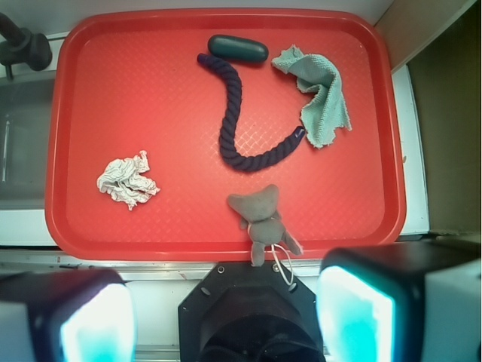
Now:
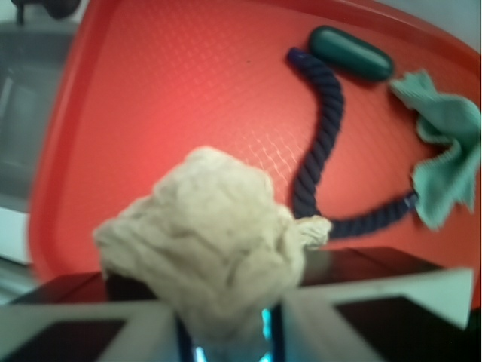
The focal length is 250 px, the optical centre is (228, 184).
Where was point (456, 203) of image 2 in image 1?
[339, 127]
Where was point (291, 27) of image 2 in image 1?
[197, 41]
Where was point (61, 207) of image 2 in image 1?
[68, 194]
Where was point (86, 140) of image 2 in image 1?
[77, 146]
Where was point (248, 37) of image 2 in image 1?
[170, 54]
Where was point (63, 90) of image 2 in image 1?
[55, 115]
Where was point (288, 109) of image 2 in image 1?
[207, 94]
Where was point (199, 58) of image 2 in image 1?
[141, 75]
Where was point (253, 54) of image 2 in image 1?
[176, 64]
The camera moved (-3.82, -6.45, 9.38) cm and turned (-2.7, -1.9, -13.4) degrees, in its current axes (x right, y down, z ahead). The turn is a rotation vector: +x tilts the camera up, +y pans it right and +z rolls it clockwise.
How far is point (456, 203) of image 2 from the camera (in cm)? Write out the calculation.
Match in image 1: (339, 127)
Lens distortion: too large to triangulate
Estimated depth ≈ 19.9 cm
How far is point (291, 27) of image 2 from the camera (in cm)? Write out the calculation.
Match in image 1: (197, 41)
Lens distortion: too large to triangulate
Estimated depth ≈ 20.5 cm
